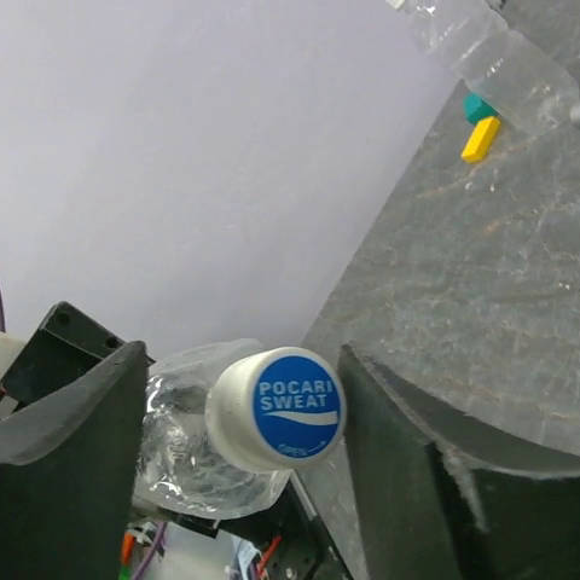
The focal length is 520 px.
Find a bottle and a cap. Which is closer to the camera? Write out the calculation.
Bottle: at (508, 71), depth ≈ 47.5 cm
Cap: at (277, 399), depth ≈ 12.3 cm
Compare the depths: 12.3 < 47.5
Closer to the camera: cap
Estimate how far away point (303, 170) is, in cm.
81.6
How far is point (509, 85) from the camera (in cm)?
48.2
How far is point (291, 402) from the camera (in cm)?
12.4
